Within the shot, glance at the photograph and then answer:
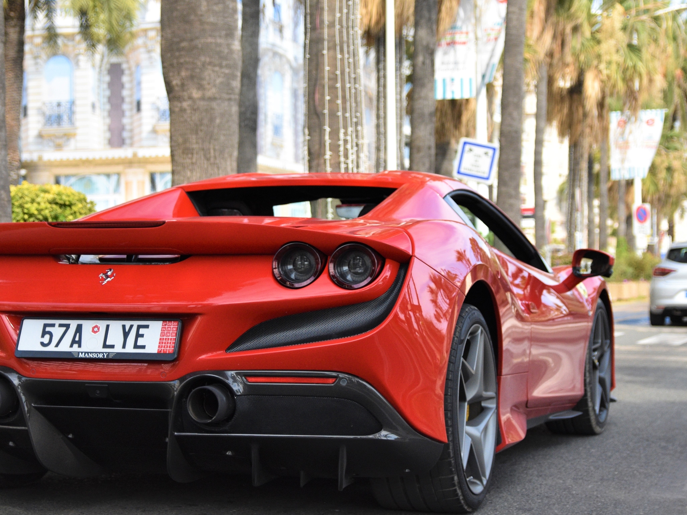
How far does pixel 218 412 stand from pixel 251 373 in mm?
162

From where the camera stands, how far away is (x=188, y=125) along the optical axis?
26.9 ft

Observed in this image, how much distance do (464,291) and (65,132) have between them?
35979 millimetres

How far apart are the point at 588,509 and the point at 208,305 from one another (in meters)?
1.90

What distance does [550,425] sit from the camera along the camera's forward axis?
6353 mm

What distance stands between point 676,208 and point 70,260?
2404 inches

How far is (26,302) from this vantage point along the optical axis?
361cm

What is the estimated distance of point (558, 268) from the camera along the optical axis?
613cm

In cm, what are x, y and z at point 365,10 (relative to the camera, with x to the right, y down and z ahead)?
(45, -502, 2165)

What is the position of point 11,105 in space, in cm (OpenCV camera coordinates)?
(-705, -322, 2240)

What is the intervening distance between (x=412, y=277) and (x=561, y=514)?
1331 millimetres

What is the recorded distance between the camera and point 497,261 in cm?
448

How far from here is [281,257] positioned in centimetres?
349

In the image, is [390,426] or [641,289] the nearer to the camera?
[390,426]

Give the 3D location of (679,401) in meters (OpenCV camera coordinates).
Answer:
(2.59, 1.11, 8.23)

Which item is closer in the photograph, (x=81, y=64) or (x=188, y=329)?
(x=188, y=329)

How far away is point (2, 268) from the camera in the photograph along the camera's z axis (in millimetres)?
3750

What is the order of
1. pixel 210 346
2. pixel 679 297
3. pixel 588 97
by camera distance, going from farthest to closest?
pixel 588 97 → pixel 679 297 → pixel 210 346

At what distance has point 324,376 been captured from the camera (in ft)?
11.1

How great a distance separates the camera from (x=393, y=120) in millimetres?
17065

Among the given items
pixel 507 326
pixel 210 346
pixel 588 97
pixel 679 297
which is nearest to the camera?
pixel 210 346

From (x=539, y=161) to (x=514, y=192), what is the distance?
36.4ft

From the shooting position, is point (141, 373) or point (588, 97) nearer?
point (141, 373)
